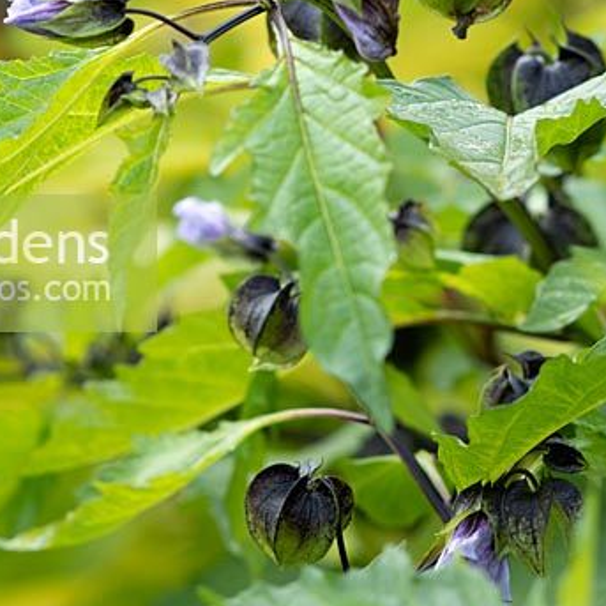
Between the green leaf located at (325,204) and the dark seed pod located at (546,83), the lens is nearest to the green leaf.
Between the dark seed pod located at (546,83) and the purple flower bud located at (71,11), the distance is 5 inches.
